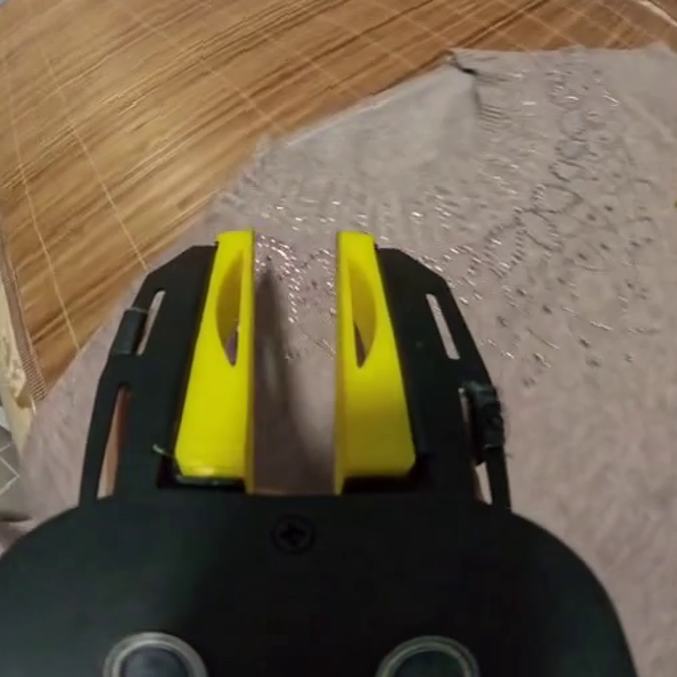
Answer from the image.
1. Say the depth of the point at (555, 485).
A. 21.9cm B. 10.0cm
A
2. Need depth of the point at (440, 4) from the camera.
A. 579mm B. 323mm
B
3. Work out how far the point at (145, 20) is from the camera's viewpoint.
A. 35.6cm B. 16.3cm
A
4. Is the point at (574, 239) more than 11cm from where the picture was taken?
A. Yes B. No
A
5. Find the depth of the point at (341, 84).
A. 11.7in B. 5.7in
A
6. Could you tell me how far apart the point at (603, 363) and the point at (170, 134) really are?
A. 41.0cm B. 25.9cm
A
